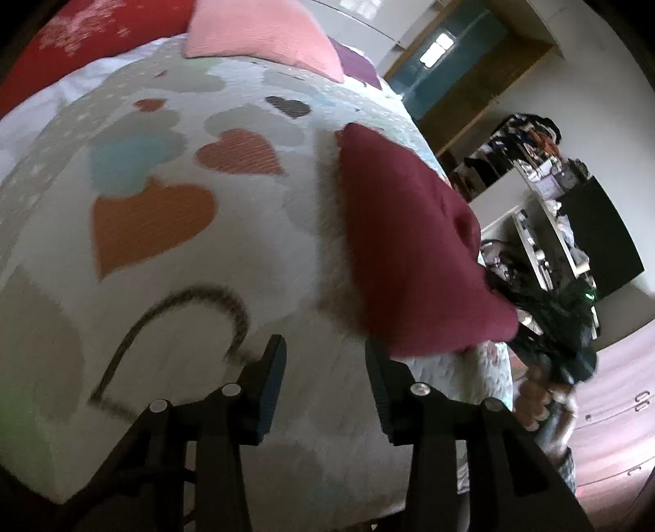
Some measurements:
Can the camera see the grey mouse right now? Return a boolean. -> False
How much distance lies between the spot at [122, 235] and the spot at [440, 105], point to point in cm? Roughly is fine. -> 332
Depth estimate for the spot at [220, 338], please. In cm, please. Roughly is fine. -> 15
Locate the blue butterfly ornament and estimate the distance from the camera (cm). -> Not found
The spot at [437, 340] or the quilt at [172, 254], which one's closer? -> quilt at [172, 254]
